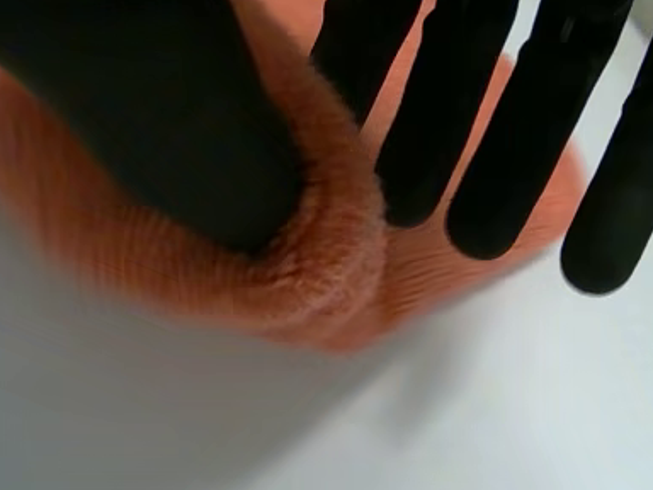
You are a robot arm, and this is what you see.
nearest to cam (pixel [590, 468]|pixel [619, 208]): pixel [619, 208]
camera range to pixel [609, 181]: 11.7 centimeters
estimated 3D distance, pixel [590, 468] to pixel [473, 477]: 5.6 centimeters
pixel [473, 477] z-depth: 17.5 centimeters
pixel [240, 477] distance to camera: 13.7 centimeters
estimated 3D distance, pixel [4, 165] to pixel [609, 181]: 11.1 centimeters
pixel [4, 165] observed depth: 13.0 centimeters
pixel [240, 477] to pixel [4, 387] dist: 4.7 centimeters
